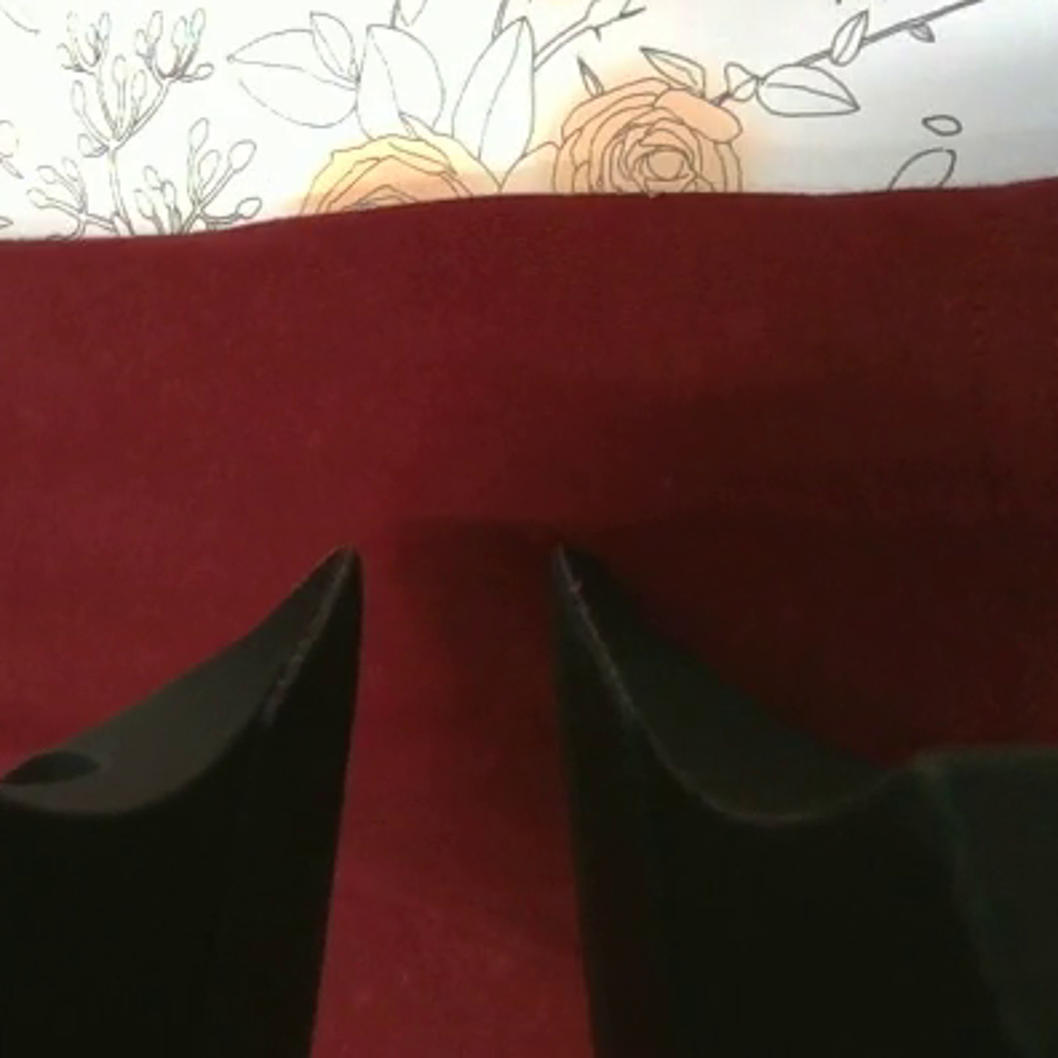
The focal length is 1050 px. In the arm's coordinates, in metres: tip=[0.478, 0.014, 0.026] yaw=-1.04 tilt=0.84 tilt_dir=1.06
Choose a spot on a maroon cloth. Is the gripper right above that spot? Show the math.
Maroon cloth: at (893, 447)
Where the gripper would land: (483, 558)
Gap right in the picture ~ 0.056 m
Gap up in the picture ~ 0.023 m
Picture right, in the arm's axes = (cos(yaw), sin(yaw)) = (cos(-1.04), sin(-1.04)) = (0.506, -0.862)
Picture up, in the arm's axes = (-sin(yaw), cos(yaw)) = (0.862, 0.506)
Move = gap right * picture right + gap up * picture up = 0.056 * (0.506, -0.862) + 0.023 * (0.862, 0.506) = (0.048, -0.037) m
Target = tip + move = (0.478, 0.014) + (0.048, -0.037) = (0.526, -0.023) m
Distance to move = sqrt(0.048**2 + (-0.037)**2) = 0.061 m
Lined up (within 0.02 m)? 0.061 >= 0.02, so no
